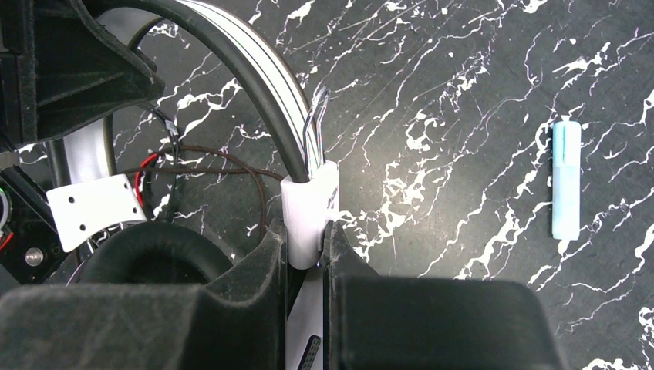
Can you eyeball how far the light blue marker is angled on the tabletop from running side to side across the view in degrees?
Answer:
Roughly 88 deg.
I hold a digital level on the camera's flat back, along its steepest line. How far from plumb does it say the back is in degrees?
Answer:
Roughly 84 deg.
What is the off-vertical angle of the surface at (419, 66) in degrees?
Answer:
Roughly 90 deg.
